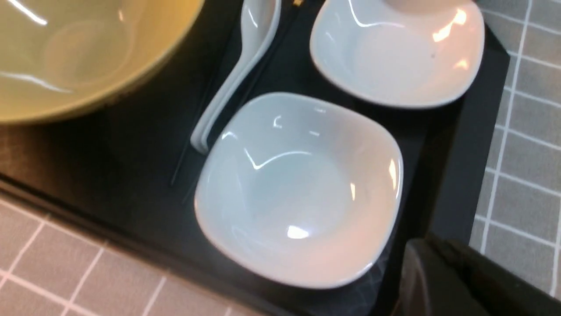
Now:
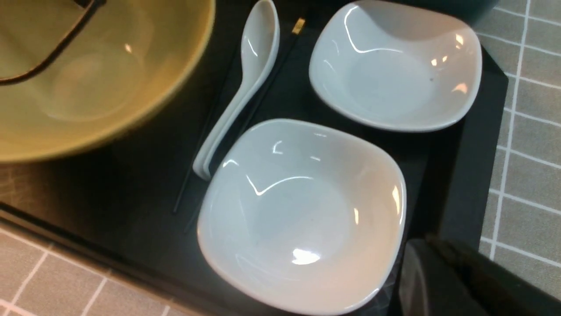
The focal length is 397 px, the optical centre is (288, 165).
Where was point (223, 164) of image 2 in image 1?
[222, 137]
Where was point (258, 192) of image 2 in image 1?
[256, 166]
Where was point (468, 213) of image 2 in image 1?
[464, 191]
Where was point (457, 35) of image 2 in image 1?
[461, 10]
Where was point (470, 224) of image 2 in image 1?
[465, 201]
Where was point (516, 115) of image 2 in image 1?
[516, 94]
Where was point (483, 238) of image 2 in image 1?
[477, 217]
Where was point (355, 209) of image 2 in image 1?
[352, 185]
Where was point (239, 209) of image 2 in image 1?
[236, 182]
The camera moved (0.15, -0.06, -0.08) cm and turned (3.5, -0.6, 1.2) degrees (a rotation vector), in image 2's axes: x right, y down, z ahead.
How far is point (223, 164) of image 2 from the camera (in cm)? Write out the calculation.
In image 1: (222, 137)
Lens distortion: small
With the camera's turn undone = (222, 137) rotated by (-3.5, 0.6, -1.2) degrees = (226, 163)
Disparity in x = 226 - 223 = 3 px, too small to triangulate
Depth: about 28.2 cm
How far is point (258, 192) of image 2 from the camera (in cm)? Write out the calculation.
In image 1: (256, 166)
Lens distortion: small
With the camera's turn undone = (256, 166) rotated by (-3.5, 0.6, -1.2) degrees = (260, 191)
Disparity in x = 260 - 258 = 2 px, too small to triangulate
Depth: about 29.5 cm
